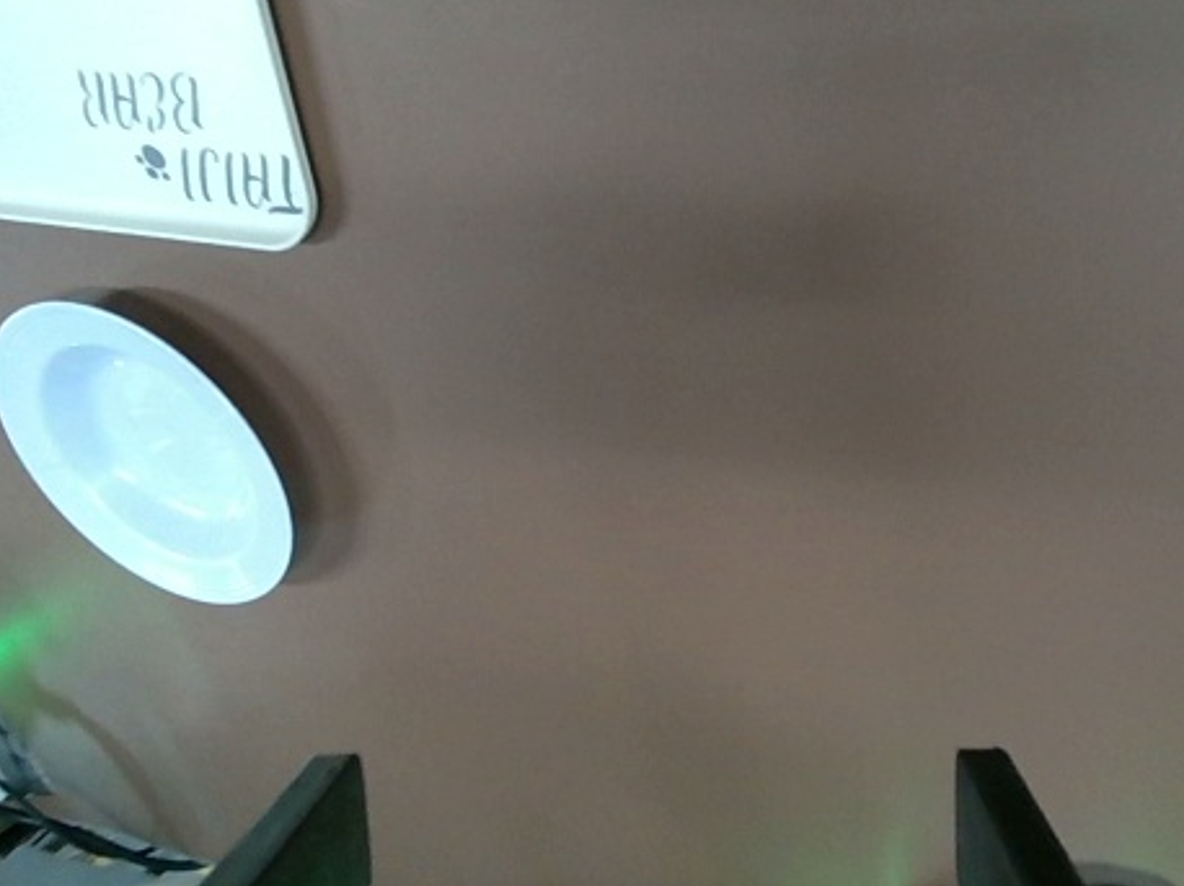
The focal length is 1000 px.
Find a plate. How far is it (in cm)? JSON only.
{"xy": [143, 453], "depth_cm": 64.3}
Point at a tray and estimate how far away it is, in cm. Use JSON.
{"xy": [78, 37], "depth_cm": 49.4}
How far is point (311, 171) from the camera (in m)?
0.489
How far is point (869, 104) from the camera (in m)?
0.382
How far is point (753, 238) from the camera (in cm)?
42.8
